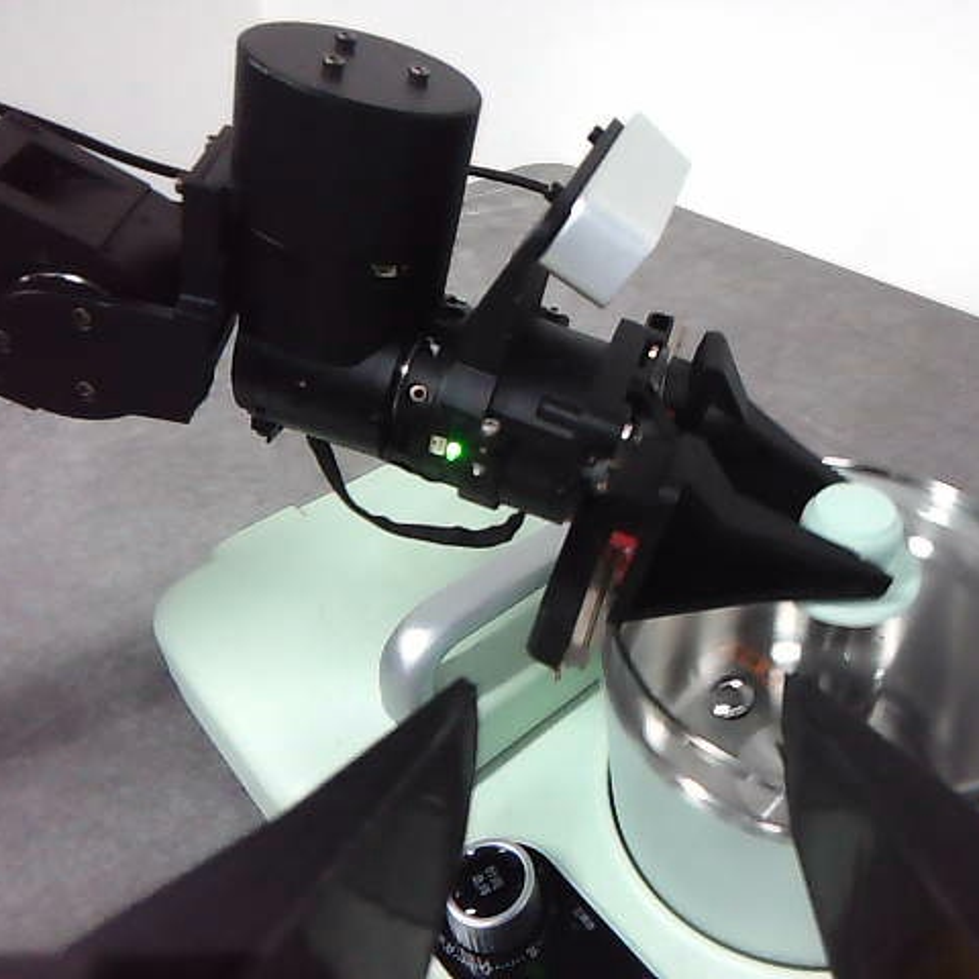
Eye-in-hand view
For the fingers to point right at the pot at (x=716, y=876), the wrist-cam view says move down.
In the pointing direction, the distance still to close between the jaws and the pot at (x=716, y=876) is 13 cm.
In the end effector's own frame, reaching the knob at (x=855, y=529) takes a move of 7 cm right, 4 cm down and 15 cm forward.
